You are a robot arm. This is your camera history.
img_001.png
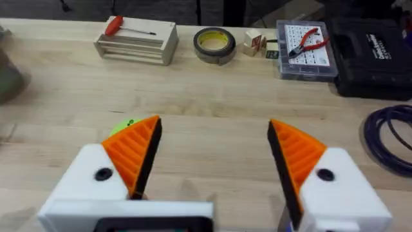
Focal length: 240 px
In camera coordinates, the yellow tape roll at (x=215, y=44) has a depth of 643 mm.
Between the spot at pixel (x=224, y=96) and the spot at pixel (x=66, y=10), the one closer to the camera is the spot at pixel (x=224, y=96).
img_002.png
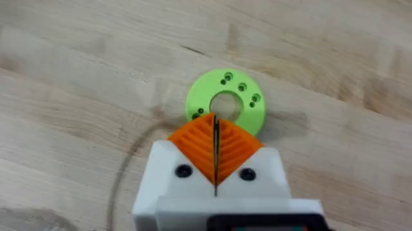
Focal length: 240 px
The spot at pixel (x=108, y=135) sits 260 mm from the camera.
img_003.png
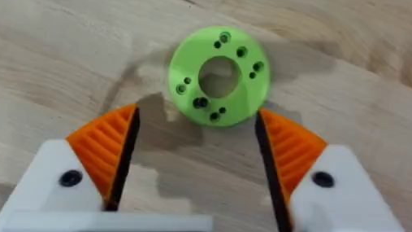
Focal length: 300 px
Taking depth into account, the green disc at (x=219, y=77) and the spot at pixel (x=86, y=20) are 130 mm apart.
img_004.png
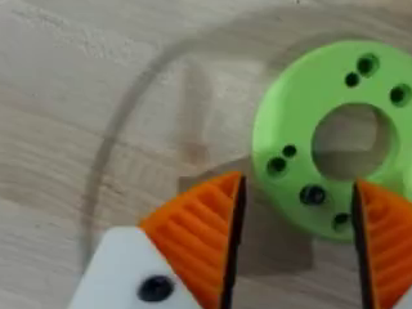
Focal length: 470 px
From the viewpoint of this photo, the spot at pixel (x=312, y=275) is 224 mm away.
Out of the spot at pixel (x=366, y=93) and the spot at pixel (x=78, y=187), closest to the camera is the spot at pixel (x=366, y=93).
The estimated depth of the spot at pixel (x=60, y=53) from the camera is 227 mm.
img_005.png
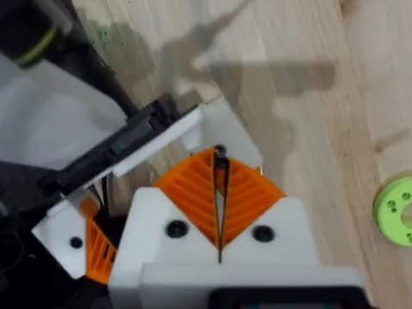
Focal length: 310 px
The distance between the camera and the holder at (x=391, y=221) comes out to 383 mm.
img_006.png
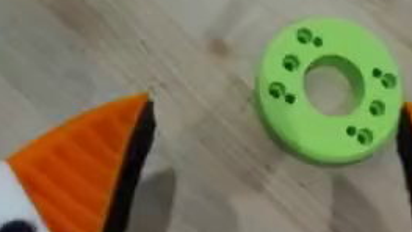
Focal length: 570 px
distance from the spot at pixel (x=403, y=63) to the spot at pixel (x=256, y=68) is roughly 96 mm
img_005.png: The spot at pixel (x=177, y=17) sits 362 mm from the camera.
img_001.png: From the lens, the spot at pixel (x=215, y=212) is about 415 mm away.
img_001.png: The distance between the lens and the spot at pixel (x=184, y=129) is 507 mm.
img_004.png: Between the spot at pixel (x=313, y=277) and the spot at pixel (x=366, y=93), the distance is 94 mm.
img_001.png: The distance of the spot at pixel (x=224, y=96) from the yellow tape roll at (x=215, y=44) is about 174 mm.
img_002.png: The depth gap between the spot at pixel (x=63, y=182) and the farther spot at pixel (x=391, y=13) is 47 mm.
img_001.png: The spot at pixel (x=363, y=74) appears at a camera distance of 508 mm.
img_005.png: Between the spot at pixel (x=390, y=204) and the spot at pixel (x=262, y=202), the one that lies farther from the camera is the spot at pixel (x=390, y=204).
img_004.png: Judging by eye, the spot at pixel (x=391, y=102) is 190 mm from the camera.
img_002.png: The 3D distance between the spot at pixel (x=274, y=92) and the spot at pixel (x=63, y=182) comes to 255 mm.
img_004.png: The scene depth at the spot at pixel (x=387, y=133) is 206 mm.
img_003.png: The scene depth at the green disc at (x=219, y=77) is 272 mm.
